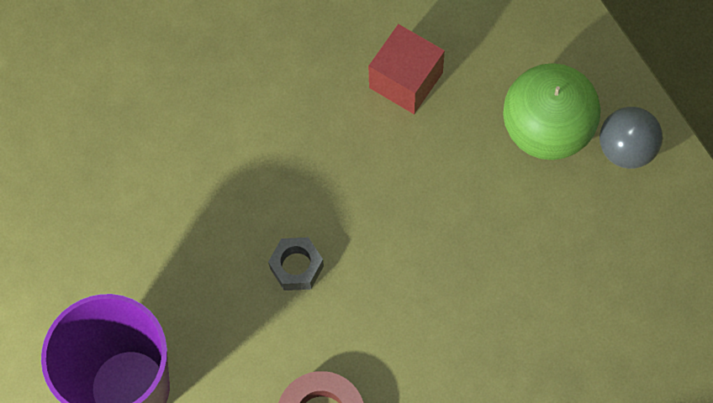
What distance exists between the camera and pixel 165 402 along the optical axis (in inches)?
39.41

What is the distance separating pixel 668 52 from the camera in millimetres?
1813

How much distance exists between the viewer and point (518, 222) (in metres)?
1.05

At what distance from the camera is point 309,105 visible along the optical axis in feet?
3.54

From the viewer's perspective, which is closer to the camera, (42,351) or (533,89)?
(42,351)

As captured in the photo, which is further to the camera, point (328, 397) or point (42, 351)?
point (328, 397)

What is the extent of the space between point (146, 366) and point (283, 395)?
0.10m

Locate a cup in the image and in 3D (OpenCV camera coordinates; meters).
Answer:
(106, 353), at (-0.166, 0.101, 1.006)

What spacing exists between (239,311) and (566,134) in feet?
0.82

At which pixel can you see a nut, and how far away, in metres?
(292, 248), 1.030 metres

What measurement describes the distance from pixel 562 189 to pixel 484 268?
79 mm

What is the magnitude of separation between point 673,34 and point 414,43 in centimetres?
84.8

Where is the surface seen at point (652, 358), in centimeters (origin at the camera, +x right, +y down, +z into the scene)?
(19.8, 10.5, 101.2)

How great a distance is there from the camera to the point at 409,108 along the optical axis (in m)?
1.07

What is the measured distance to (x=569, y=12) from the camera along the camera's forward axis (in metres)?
1.10

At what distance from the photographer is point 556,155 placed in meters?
1.03

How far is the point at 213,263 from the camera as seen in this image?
104.1 centimetres

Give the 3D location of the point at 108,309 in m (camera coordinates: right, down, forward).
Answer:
(-0.155, 0.068, 0.949)
